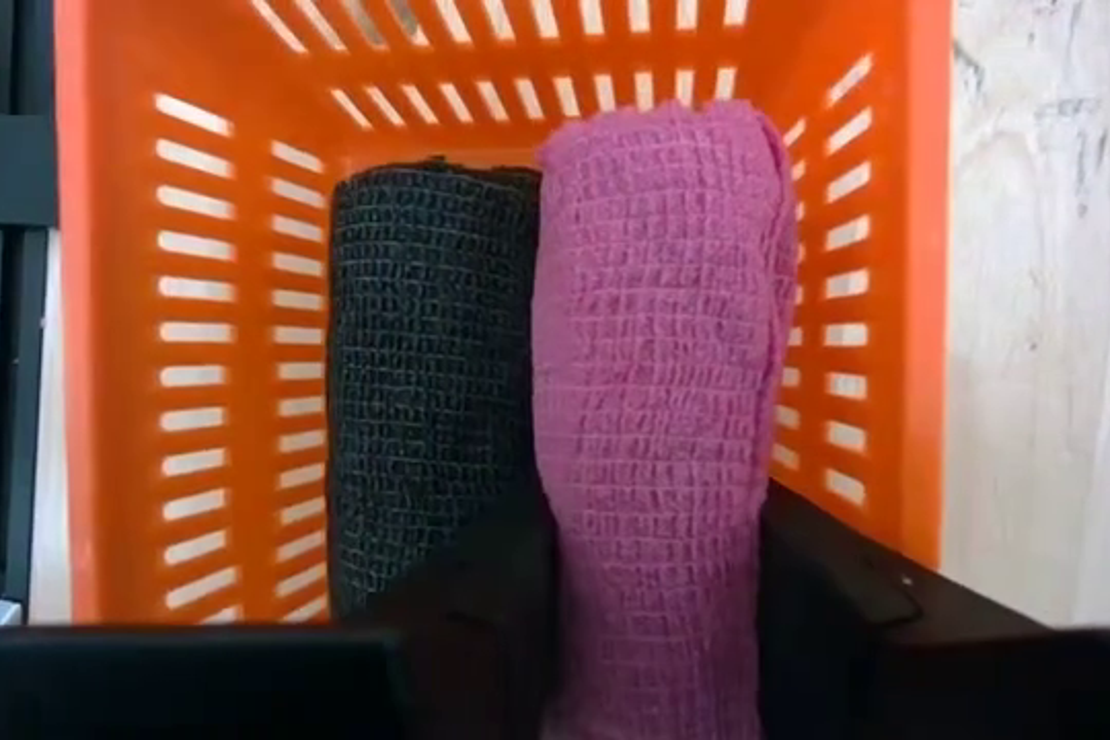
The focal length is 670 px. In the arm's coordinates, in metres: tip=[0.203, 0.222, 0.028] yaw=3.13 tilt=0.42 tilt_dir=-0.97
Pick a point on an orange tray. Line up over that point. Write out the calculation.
Orange tray: at (107, 309)
Where the gripper would land: (633, 488)
Offset right in the picture ~ -0.065 m
Offset up in the picture ~ 0.028 m
Picture right, in the arm's axes = (cos(yaw), sin(yaw)) = (cos(3.13), sin(3.13)) = (-1.000, 0.012)
Picture up, in the arm's axes = (-sin(yaw), cos(yaw)) = (-0.012, -1.000)
Move = offset right * picture right + offset up * picture up = -0.065 * (-1.000, 0.012) + 0.028 * (-0.012, -1.000) = (0.065, -0.029) m
Target = tip + move = (0.203, 0.222) + (0.065, -0.029) = (0.268, 0.193) m
Length of the move = sqrt(0.065**2 + (-0.029)**2) = 0.071 m
Lined up to begin with (within 0.02 m)? 0.071 >= 0.02, so no
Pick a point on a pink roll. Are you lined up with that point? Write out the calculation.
Pink roll: at (660, 352)
Where the gripper would land: (633, 488)
Offset right in the picture ~ 0.008 m
Offset up in the picture ~ 0.022 m
Picture right, in the arm's axes = (cos(yaw), sin(yaw)) = (cos(3.13), sin(3.13)) = (-1.000, 0.012)
Picture up, in the arm's axes = (-sin(yaw), cos(yaw)) = (-0.012, -1.000)
Move = offset right * picture right + offset up * picture up = 0.008 * (-1.000, 0.012) + 0.022 * (-0.012, -1.000) = (-0.008, -0.022) m
Target = tip + move = (0.203, 0.222) + (-0.008, -0.022) = (0.195, 0.200) m
Length of the move = sqrt((-0.008)**2 + (-0.022)**2) = 0.023 m
Lined up (within 0.02 m)? 0.023 >= 0.02, so no
